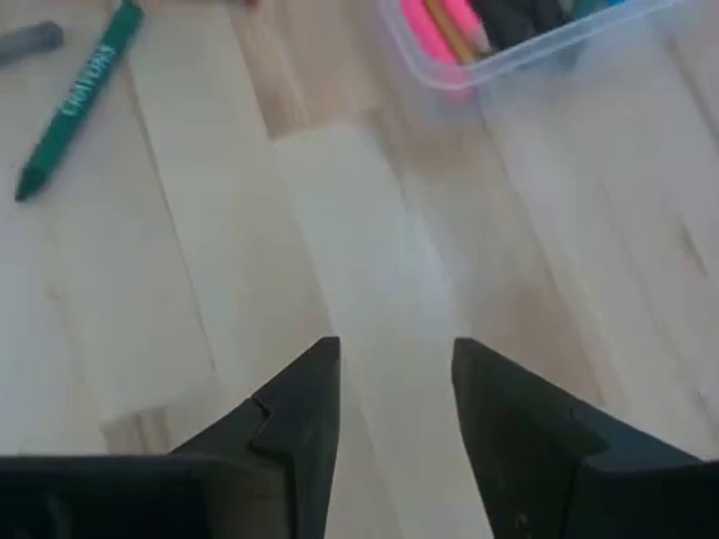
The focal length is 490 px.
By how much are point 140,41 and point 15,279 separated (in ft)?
0.342

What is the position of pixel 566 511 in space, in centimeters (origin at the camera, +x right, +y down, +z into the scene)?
(2.6, 3.0, 6.1)

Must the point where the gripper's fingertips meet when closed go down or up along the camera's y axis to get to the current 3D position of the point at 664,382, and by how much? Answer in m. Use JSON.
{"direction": "down", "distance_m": 0.019}

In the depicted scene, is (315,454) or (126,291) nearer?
(315,454)

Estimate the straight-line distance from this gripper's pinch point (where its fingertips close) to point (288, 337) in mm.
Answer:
72

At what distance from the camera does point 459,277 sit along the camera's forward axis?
175 mm

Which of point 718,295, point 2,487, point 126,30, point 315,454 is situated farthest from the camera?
point 126,30

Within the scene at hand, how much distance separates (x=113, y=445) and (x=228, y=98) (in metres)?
0.134

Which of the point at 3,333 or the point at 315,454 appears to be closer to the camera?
the point at 315,454

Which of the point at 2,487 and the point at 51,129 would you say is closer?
the point at 2,487

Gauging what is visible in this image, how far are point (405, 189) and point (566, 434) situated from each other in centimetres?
12.8

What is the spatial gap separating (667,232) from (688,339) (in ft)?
0.126

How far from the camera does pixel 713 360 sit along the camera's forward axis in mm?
168

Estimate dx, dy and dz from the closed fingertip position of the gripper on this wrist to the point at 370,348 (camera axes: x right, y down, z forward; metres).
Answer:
(-0.005, 0.008, 0.062)

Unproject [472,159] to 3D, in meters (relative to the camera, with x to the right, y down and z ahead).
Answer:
(0.042, -0.041, 0.183)

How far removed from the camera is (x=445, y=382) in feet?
0.553

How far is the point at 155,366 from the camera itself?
171 millimetres

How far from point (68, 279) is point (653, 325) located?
211 mm

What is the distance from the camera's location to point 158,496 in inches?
1.39

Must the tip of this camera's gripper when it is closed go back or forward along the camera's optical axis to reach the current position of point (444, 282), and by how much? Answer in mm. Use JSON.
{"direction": "forward", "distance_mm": 66}

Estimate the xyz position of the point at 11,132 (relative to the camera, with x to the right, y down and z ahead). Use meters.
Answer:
(-0.136, -0.054, 0.188)

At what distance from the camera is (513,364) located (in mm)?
91

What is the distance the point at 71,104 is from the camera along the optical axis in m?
0.187

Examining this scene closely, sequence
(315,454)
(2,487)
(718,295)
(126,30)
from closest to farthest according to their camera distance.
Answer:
1. (2,487)
2. (315,454)
3. (718,295)
4. (126,30)

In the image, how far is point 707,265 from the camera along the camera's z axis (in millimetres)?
174

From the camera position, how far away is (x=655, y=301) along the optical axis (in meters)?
0.172

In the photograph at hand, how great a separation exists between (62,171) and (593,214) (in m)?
0.200
